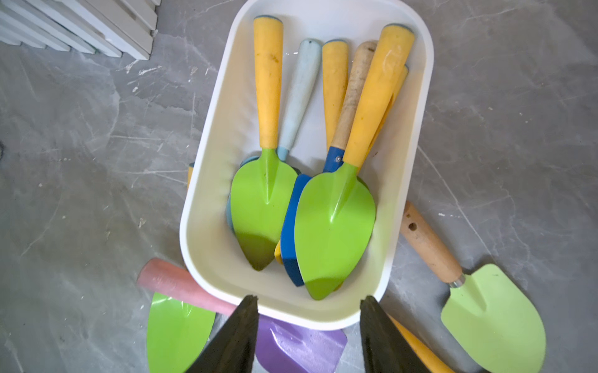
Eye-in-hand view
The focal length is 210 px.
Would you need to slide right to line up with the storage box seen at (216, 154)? no
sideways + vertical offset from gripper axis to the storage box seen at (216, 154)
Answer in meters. left 0.078m / up 0.028m
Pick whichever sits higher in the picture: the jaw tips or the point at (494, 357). the jaw tips
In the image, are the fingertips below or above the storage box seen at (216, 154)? below
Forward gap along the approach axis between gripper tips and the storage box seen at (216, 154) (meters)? 0.117m
